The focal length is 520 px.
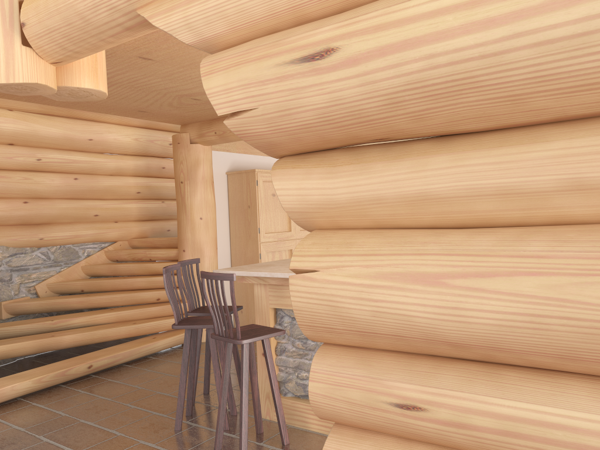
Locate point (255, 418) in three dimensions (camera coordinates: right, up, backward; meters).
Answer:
(-0.35, -1.51, -4.05)

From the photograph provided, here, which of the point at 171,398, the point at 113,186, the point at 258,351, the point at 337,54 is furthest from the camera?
the point at 113,186

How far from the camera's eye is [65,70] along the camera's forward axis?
3.54 m

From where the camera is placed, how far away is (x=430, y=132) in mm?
1812

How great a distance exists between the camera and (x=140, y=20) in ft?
9.01

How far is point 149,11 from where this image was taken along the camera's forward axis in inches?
101

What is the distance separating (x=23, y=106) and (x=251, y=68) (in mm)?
5837

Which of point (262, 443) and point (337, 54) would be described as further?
point (262, 443)

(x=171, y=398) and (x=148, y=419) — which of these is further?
(x=171, y=398)

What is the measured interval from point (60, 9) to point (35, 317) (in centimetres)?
508

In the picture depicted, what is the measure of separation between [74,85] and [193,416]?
2.83m

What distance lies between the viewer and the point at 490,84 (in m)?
1.55

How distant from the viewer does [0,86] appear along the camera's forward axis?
130 inches

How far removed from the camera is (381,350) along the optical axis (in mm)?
1952

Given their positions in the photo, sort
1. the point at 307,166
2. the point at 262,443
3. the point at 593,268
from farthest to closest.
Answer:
1. the point at 262,443
2. the point at 307,166
3. the point at 593,268

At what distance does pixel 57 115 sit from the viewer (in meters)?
7.16

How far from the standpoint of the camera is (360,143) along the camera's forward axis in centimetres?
207

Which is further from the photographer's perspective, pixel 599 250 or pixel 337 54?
pixel 337 54

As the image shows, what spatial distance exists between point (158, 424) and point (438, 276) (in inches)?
137

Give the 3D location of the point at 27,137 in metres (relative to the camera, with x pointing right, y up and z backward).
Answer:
(-3.51, 1.13, -6.68)

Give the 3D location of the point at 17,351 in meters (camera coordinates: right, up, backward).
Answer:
(-3.01, -1.35, -5.55)

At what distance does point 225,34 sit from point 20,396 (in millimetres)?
4584

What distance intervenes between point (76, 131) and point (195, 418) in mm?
4599
